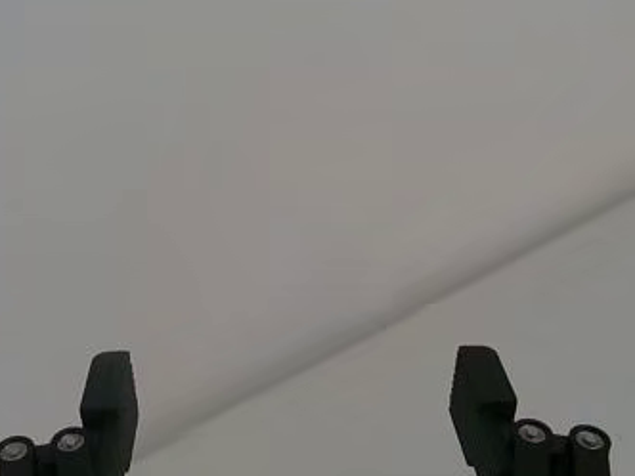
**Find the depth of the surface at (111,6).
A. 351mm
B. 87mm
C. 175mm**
A. 351mm

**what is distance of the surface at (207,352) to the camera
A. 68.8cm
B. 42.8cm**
B. 42.8cm

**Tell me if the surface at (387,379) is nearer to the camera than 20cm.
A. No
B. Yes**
A. No

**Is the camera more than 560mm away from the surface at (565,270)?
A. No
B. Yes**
A. No

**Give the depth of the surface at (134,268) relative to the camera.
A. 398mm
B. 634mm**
A. 398mm

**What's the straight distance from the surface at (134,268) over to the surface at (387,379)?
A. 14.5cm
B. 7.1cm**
A. 14.5cm

